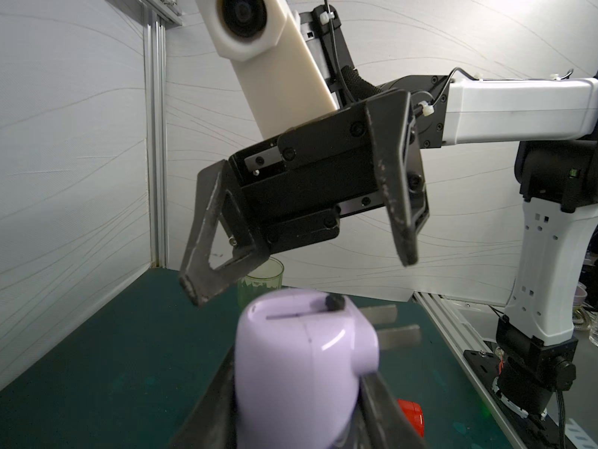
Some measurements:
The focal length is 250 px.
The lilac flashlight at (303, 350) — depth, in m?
Around 0.072 metres.

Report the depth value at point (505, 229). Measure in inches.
Estimated at 26.4 inches.

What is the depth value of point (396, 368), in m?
Maybe 0.491 metres.

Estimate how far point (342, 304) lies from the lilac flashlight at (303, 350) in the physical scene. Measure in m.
Somewhere around 0.023 metres.

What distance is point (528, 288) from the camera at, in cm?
Its depth is about 38.1 centimetres.

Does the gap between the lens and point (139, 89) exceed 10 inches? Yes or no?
yes

